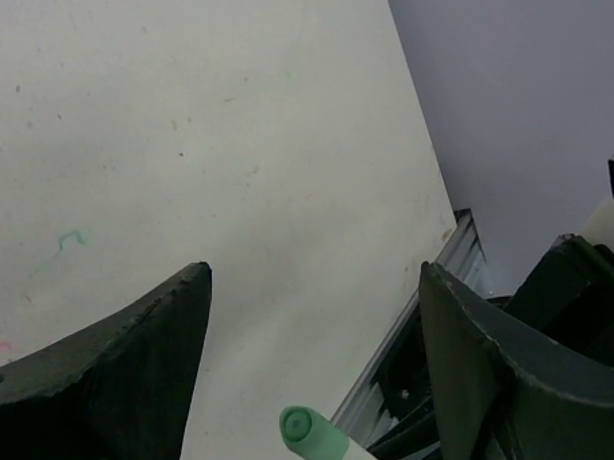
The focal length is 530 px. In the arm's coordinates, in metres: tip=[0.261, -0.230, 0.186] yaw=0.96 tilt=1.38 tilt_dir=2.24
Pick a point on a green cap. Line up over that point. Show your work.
Green cap: pixel (311, 437)
Going straight down, the gripper lands at: (5, 317)
Error right in the picture ~ 0.018 m
Error up in the picture ~ -0.045 m
Picture right, in the arm's axes = (cos(yaw), sin(yaw)) = (cos(0.96), sin(0.96)) = (0.574, 0.819)
Picture up, in the arm's axes = (-sin(yaw), cos(yaw)) = (-0.819, 0.574)
Move = error right * picture right + error up * picture up = 0.018 * (0.574, 0.819) + (-0.045) * (-0.819, 0.574) = (0.047, -0.011) m
Target = tip + move = (0.261, -0.230) + (0.047, -0.011) = (0.308, -0.241) m
Distance to move = sqrt(0.047**2 + (-0.011)**2) = 0.048 m
Lined up already (within 0.02 m)? 0.048 >= 0.02, so no
